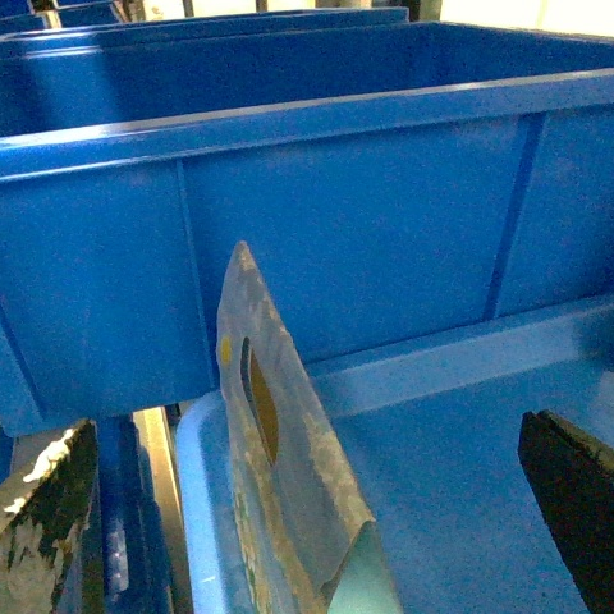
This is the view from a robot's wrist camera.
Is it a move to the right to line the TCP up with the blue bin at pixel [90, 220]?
No.
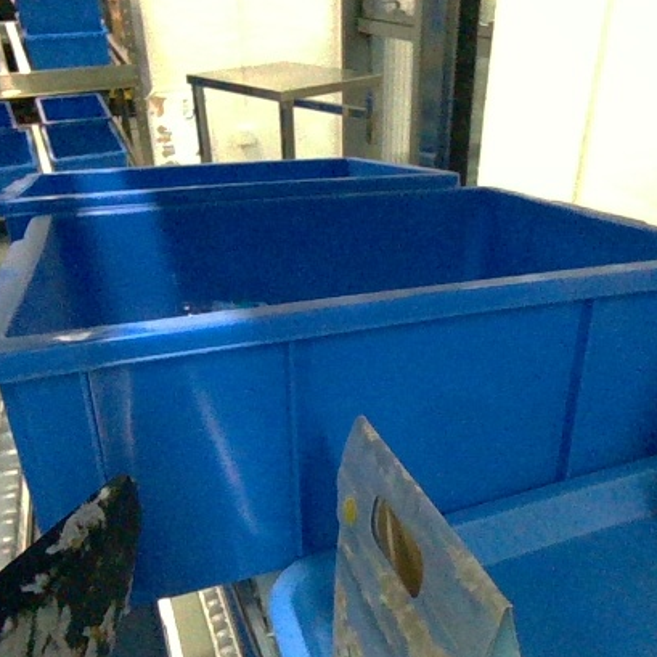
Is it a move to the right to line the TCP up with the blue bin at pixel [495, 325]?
Yes.
